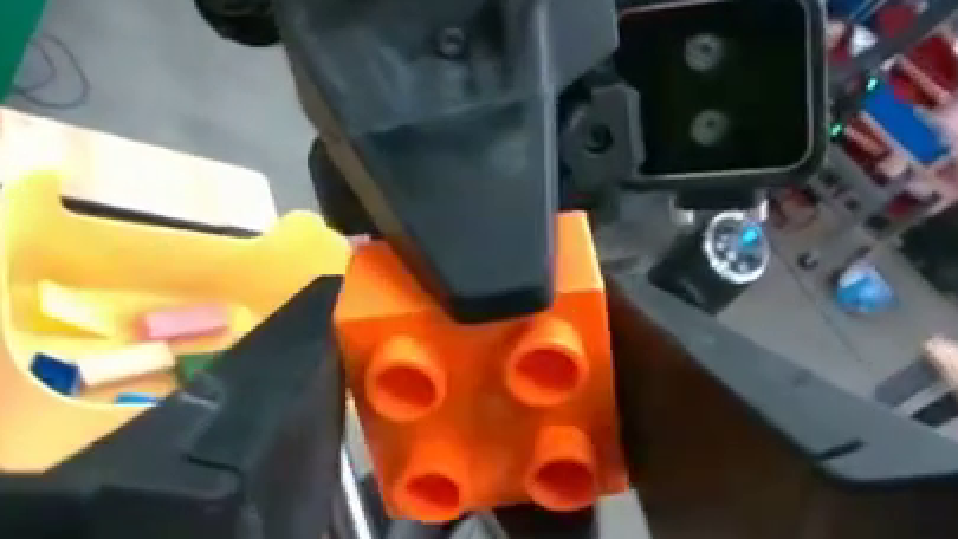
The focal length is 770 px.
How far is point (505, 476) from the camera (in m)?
0.10
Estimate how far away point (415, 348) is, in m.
0.09
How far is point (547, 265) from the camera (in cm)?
8.4
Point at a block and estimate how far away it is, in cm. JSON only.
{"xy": [145, 358], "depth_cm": 57.8}
